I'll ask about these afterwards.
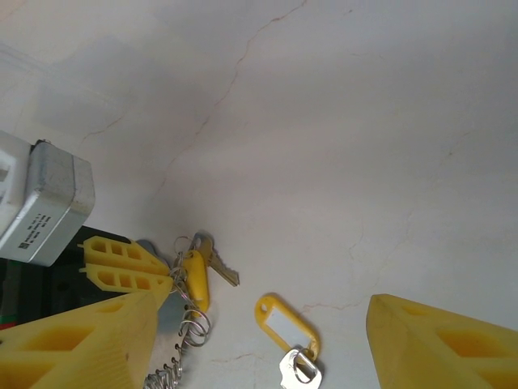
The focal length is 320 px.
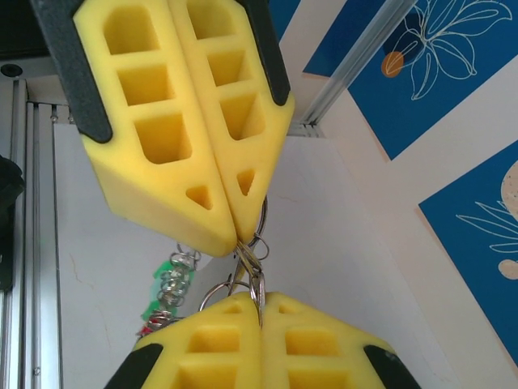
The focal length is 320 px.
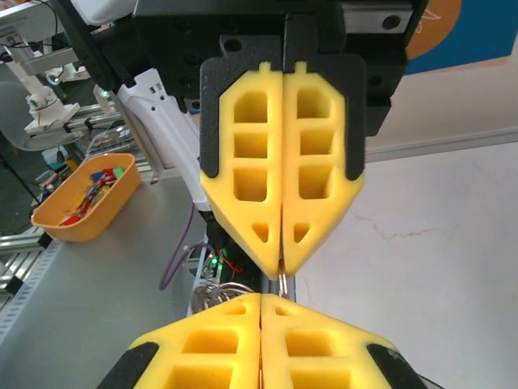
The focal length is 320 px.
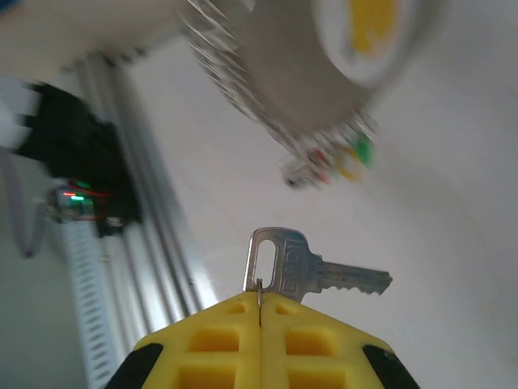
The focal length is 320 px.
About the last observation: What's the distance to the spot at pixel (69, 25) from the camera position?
approx. 57.6 centimetres
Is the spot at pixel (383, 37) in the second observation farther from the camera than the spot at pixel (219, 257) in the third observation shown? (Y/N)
Y
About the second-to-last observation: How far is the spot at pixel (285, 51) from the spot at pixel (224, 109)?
approx. 2.6 centimetres
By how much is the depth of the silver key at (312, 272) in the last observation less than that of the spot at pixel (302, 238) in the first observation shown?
10.0 centimetres
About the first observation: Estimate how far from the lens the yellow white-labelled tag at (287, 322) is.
approx. 19.5 centimetres
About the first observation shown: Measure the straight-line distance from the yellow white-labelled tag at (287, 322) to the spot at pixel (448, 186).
approx. 12.0 centimetres
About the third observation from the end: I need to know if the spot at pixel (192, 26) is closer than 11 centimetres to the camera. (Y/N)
Y
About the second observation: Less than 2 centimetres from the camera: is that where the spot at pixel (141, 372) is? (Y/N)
N
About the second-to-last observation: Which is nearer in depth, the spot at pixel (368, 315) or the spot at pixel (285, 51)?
the spot at pixel (285, 51)
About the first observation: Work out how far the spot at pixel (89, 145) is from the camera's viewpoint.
approx. 36.2 centimetres
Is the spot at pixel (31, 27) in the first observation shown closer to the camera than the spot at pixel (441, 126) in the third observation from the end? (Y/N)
Y
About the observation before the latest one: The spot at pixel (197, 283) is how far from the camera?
approx. 54.3 centimetres
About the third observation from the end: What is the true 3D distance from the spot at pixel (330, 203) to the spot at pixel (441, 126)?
approx. 29.3 centimetres
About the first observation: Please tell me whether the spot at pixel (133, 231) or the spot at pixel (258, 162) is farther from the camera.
the spot at pixel (133, 231)
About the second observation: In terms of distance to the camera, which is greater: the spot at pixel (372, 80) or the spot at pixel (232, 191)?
the spot at pixel (372, 80)
